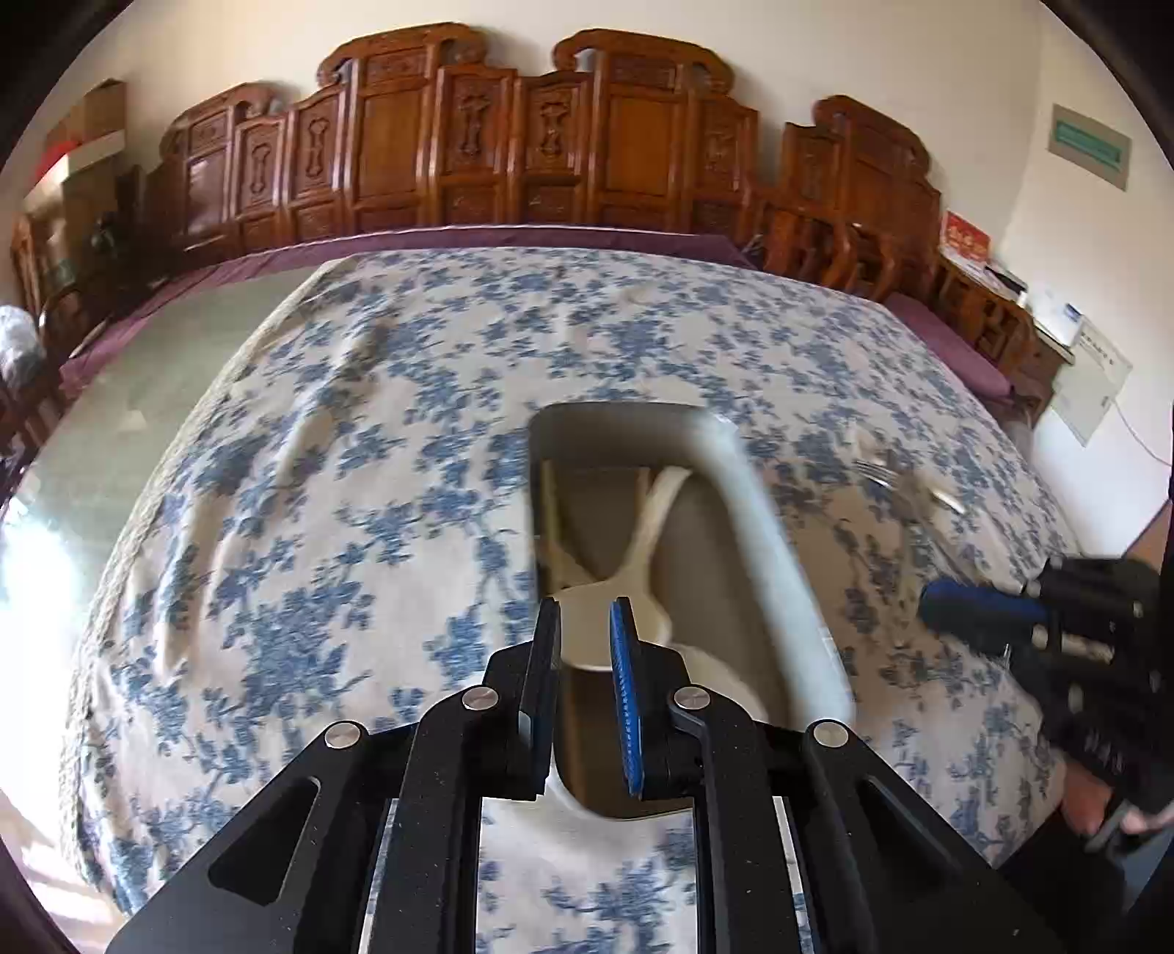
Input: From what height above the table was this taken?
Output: approximately 20.8cm
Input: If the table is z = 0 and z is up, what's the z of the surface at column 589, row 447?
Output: approximately 2.3cm
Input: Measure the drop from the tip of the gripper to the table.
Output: approximately 8.7cm
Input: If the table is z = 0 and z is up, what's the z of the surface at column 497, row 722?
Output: approximately 12.1cm
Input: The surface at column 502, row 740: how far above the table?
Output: approximately 12.3cm
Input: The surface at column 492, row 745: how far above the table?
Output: approximately 12.3cm
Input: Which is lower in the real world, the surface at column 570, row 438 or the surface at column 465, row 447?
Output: the surface at column 465, row 447
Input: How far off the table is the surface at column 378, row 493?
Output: approximately 0.0cm
